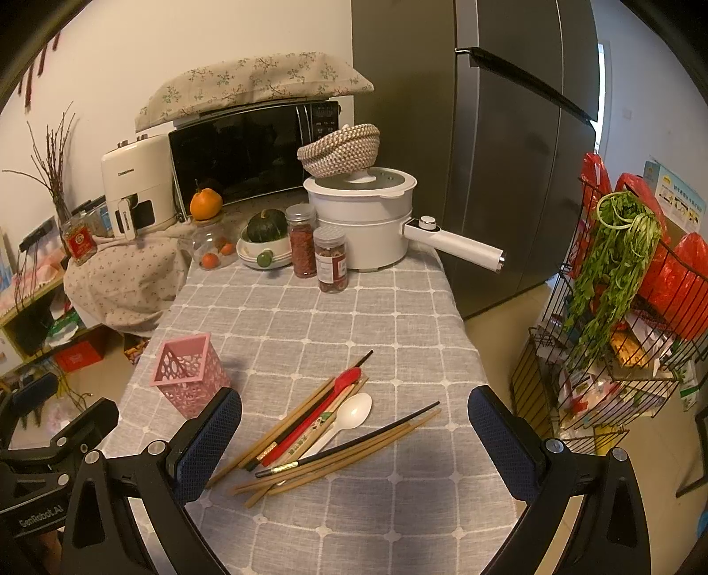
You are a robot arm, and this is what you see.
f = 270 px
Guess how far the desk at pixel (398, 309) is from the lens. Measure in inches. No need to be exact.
about 19 inches

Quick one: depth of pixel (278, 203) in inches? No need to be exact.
about 28 inches

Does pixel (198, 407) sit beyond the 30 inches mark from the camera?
no

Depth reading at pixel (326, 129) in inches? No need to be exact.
about 24 inches

